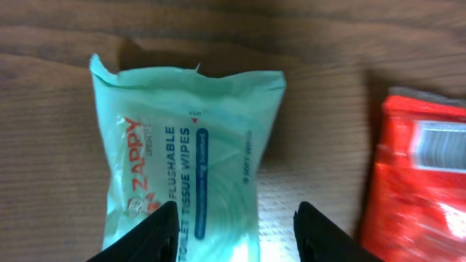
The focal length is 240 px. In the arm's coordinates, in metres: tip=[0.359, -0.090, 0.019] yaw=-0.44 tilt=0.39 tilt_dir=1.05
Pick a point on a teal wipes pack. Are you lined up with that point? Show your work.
Teal wipes pack: pixel (185, 121)
Going straight down, the gripper lands at: (231, 204)
Gap right in the image ~ -0.021 m
Gap up in the image ~ 0.038 m
Image right, in the arm's axes = (cos(yaw), sin(yaw)) = (cos(-0.44), sin(-0.44)) = (0.905, -0.426)
Image up, in the arm's axes = (-sin(yaw), cos(yaw)) = (0.426, 0.905)
Move = gap right * image right + gap up * image up = -0.021 * (0.905, -0.426) + 0.038 * (0.426, 0.905) = (-0.003, 0.043) m
Target = tip + move = (0.359, -0.090) + (-0.003, 0.043) = (0.356, -0.047) m
Distance to move = sqrt((-0.003)**2 + 0.043**2) = 0.043 m
Lined up (within 0.02 m)? 0.043 >= 0.02, so no
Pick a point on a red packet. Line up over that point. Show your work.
Red packet: pixel (415, 219)
Going straight down, the gripper lands at: (231, 204)
Gap right in the image ~ 0.083 m
Gap up in the image ~ -0.006 m
Image right, in the arm's axes = (cos(yaw), sin(yaw)) = (cos(-0.44), sin(-0.44)) = (0.905, -0.426)
Image up, in the arm's axes = (-sin(yaw), cos(yaw)) = (0.426, 0.905)
Move = gap right * image right + gap up * image up = 0.083 * (0.905, -0.426) + (-0.006) * (0.426, 0.905) = (0.073, -0.041) m
Target = tip + move = (0.359, -0.090) + (0.073, -0.041) = (0.432, -0.131) m
Distance to move = sqrt(0.073**2 + (-0.041)**2) = 0.084 m
Lined up to begin with (within 0.02 m)? 0.084 >= 0.02, so no
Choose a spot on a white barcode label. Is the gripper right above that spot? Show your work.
White barcode label: pixel (439, 146)
Going straight down, the gripper lands at: (231, 204)
Gap right in the image ~ 0.088 m
Gap up in the image ~ 0.027 m
Image right, in the arm's axes = (cos(yaw), sin(yaw)) = (cos(-0.44), sin(-0.44)) = (0.905, -0.426)
Image up, in the arm's axes = (-sin(yaw), cos(yaw)) = (0.426, 0.905)
Move = gap right * image right + gap up * image up = 0.088 * (0.905, -0.426) + 0.027 * (0.426, 0.905) = (0.091, -0.013) m
Target = tip + move = (0.359, -0.090) + (0.091, -0.013) = (0.450, -0.103) m
Distance to move = sqrt(0.091**2 + (-0.013)**2) = 0.092 m
Lined up (within 0.02 m)? 0.092 >= 0.02, so no
